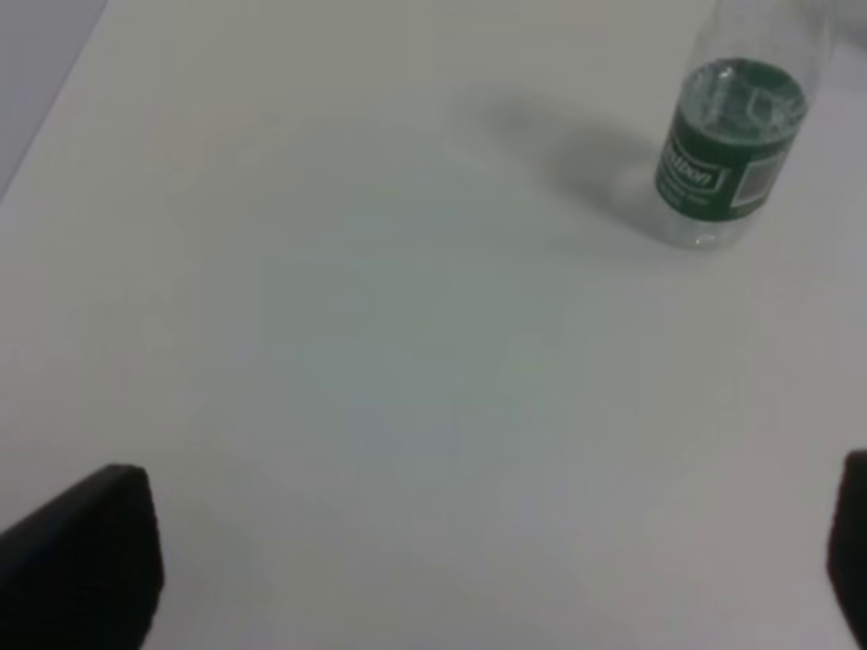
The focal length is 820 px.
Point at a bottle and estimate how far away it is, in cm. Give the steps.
Pixel: (763, 50)
Endpoints: (679, 99), (796, 135)
Span in the image = √((796 − 679)² + (135 − 99)²) = 122 px
Real span ≈ 5.6 cm
Depth = focal length × real span ÷ span in the image = 820 × 5.6 ÷ 122 = 37.6 cm
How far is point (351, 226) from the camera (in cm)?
47.4
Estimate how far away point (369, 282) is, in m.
0.45
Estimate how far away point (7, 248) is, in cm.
46.4
